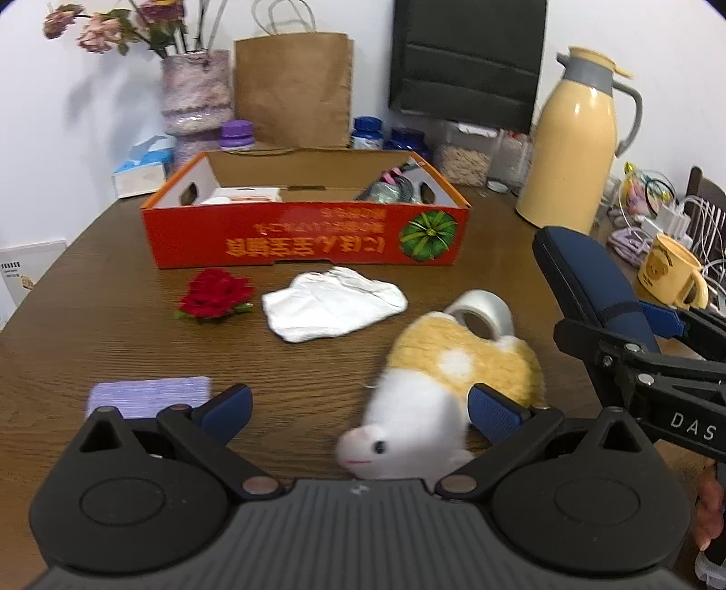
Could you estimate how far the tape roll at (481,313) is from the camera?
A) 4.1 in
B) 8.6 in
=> B
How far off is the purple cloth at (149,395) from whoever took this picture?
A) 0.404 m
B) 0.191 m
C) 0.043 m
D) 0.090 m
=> B
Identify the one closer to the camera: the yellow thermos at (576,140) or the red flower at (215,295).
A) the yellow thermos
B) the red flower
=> B
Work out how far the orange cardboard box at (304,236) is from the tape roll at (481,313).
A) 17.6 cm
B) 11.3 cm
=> A
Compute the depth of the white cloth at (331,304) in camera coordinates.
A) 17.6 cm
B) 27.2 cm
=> B
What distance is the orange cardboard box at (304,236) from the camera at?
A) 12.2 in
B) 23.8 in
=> A
